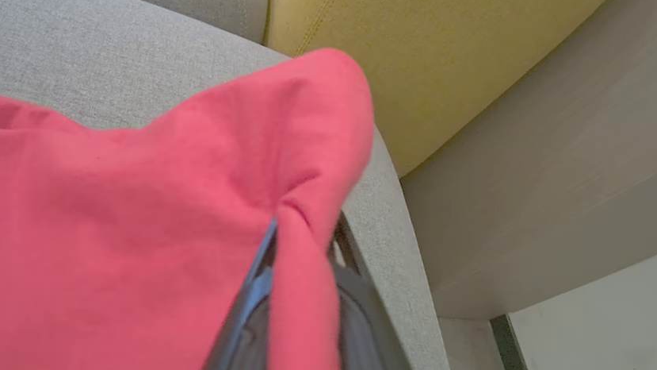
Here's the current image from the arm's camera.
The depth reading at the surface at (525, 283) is 62.6 centimeters.
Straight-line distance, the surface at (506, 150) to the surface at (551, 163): 6.1 centimeters.
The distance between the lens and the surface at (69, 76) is 20.5 centimeters.
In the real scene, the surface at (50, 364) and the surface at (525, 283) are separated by 65.0 centimeters, point to point.
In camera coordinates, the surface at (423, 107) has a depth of 52.3 centimeters.
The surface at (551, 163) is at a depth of 48.5 centimeters.
